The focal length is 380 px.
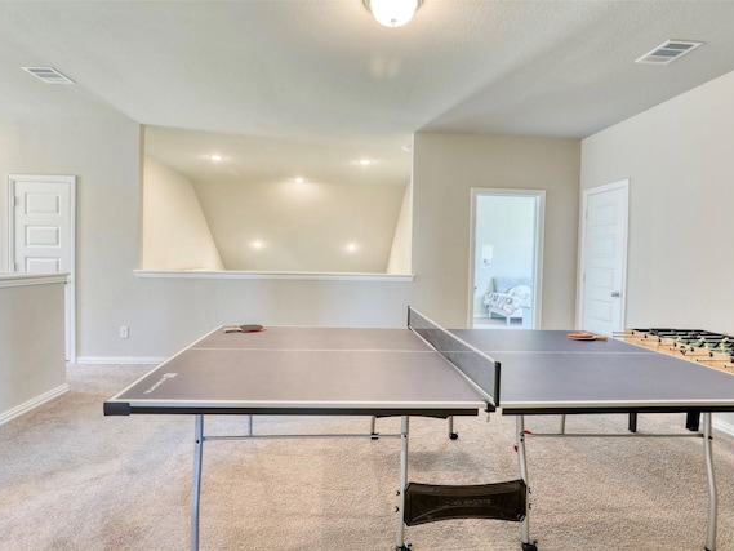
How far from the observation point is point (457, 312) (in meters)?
4.24

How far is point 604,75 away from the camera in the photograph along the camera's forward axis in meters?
2.80

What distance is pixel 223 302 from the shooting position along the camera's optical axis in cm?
404

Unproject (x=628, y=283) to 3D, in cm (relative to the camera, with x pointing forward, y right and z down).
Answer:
(357, 244, 7)

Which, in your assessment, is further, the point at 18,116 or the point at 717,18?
the point at 18,116

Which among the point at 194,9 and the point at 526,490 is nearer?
the point at 526,490

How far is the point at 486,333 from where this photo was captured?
2288 mm

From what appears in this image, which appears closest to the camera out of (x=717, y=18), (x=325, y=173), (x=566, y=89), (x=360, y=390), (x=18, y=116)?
(x=360, y=390)

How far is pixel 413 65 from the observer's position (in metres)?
2.68

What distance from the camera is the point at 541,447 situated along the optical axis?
240 cm

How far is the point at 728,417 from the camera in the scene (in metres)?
2.66

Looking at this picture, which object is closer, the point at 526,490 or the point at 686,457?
the point at 526,490

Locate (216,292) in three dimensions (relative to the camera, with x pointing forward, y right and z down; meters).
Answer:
(4.04, -1.63, 0.18)

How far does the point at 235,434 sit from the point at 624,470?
2.37 meters

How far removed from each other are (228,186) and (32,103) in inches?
134

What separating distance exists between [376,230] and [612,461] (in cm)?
596

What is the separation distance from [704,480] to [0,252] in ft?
20.0

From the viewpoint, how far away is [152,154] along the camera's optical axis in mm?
5137

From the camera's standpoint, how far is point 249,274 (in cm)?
406

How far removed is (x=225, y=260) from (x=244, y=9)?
21.3ft

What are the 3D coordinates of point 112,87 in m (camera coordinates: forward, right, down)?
(3.10, -2.12, -1.57)

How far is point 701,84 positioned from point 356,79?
2.58 m

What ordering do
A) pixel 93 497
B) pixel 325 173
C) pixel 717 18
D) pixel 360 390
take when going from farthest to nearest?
pixel 325 173
pixel 717 18
pixel 93 497
pixel 360 390
